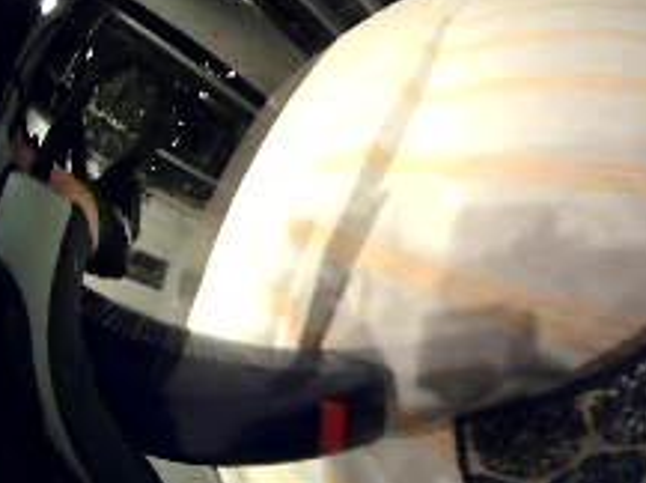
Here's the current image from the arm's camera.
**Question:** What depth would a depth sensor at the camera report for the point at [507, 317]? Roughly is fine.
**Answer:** Depth: 0.11 m.

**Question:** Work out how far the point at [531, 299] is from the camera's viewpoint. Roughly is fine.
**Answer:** Roughly 0.10 m from the viewpoint.

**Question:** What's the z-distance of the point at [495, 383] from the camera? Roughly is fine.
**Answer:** I'd say 0.10 m.

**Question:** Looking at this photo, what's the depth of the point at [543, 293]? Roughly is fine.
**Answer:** Its depth is about 0.09 m.

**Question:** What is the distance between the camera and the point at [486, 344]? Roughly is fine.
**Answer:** About 0.11 m.

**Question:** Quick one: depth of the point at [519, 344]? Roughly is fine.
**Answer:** It's 0.10 m away.

